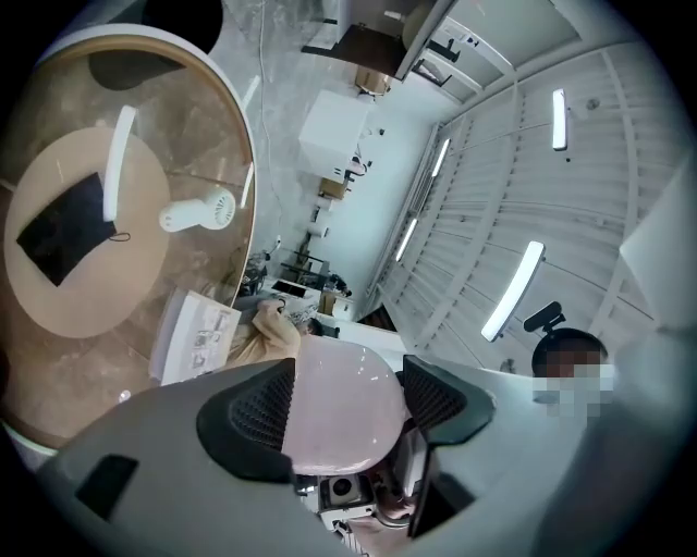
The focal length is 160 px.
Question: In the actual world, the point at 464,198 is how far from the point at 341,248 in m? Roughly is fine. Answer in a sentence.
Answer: As the crow flies, the point at 464,198 to the point at 341,248 is 3.8 metres.

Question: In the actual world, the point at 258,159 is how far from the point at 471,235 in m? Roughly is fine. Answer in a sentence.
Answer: As the crow flies, the point at 258,159 to the point at 471,235 is 3.3 metres.

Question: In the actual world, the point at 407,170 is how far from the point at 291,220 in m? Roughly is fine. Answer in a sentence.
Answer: As the crow flies, the point at 407,170 to the point at 291,220 is 4.4 metres.

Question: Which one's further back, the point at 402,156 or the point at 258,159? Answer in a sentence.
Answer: Depth comparison of the point at 402,156 and the point at 258,159: the farther is the point at 402,156.

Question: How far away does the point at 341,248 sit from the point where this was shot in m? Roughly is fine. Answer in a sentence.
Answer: Looking through the camera, the point at 341,248 is about 5.4 metres away.

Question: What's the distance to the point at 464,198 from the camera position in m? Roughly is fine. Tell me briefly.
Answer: The depth of the point at 464,198 is 2.8 metres.

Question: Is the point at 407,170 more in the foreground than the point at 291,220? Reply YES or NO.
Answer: NO

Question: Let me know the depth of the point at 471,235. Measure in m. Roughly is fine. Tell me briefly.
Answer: The depth of the point at 471,235 is 2.5 metres.

